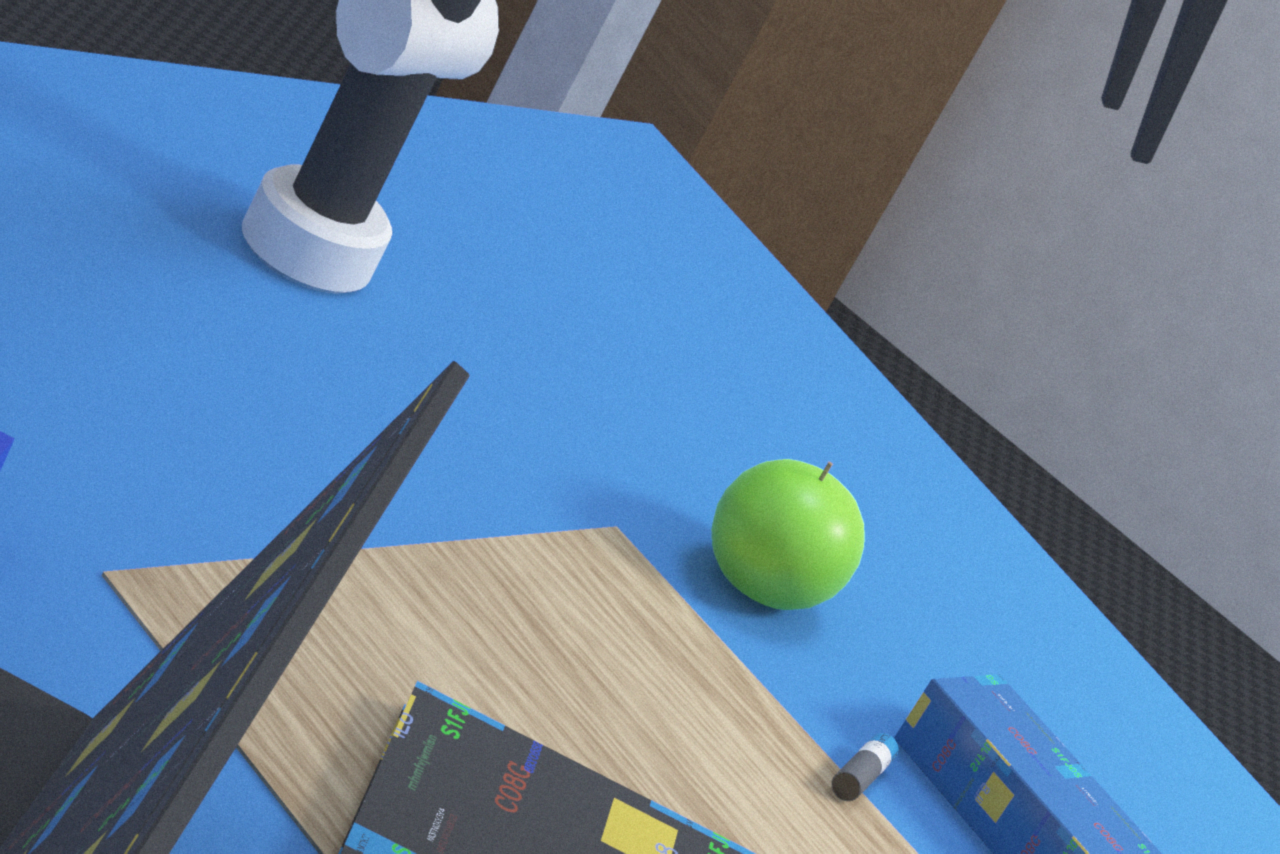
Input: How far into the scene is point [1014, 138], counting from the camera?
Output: 4.08 meters
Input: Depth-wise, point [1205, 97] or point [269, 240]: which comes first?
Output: point [269, 240]
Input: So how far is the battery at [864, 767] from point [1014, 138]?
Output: 2.74 meters
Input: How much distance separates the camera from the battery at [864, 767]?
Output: 1.42 meters
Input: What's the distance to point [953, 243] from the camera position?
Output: 4.15 meters
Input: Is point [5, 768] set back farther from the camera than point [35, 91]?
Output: nope
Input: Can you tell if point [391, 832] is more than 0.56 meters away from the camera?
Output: yep
